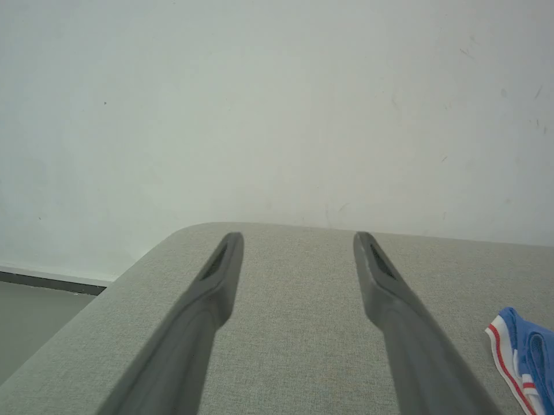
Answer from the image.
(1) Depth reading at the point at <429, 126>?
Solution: 20.9 inches
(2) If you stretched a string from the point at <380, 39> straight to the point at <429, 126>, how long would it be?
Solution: 7.5 inches
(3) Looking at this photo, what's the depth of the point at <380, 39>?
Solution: 19.2 inches
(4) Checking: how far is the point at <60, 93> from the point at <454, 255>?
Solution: 34.9 inches
